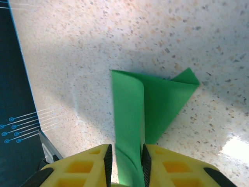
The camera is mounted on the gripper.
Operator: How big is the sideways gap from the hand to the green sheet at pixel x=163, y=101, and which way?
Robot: Right: 3.3 cm
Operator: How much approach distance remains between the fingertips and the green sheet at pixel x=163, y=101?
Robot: 5.3 cm
